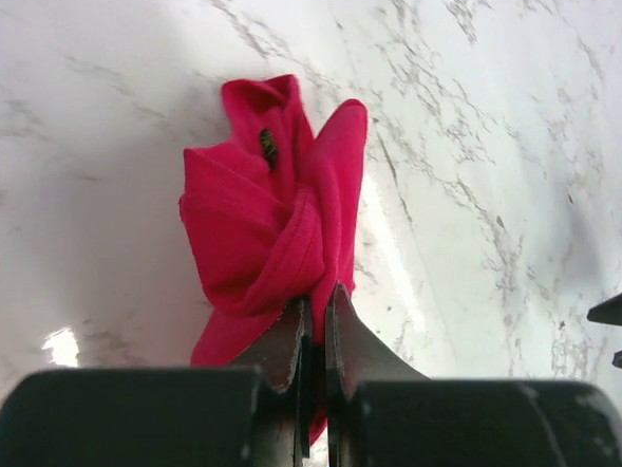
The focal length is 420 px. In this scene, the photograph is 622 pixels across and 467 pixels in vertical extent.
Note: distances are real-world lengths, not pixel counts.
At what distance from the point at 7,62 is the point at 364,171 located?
253mm

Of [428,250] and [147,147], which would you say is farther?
[428,250]

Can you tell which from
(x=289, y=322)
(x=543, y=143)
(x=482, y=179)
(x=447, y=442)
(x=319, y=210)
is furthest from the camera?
(x=543, y=143)

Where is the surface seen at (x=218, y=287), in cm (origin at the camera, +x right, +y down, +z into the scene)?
(-3.5, 2.1, 15.7)

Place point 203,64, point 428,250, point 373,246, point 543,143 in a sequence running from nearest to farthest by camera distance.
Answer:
point 203,64 → point 373,246 → point 428,250 → point 543,143

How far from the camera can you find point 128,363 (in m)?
0.274

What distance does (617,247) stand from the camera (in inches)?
20.89

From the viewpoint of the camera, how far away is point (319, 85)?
337mm

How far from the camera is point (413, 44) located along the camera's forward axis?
380 mm

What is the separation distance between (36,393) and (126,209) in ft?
0.862

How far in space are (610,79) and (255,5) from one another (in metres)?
0.484

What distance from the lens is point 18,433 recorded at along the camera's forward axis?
0.102 ft

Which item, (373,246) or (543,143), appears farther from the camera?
(543,143)

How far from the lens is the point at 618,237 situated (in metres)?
0.532

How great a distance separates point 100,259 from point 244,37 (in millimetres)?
188

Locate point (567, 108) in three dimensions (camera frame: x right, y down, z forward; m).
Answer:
(0.308, -0.150, 0.483)

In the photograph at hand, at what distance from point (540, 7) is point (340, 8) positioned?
27.2 cm

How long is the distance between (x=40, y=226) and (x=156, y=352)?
0.352 feet

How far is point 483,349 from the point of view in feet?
1.376

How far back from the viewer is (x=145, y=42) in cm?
28.0

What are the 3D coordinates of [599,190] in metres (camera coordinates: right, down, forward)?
(0.368, -0.055, 0.512)

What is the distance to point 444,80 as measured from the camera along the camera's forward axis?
0.397m
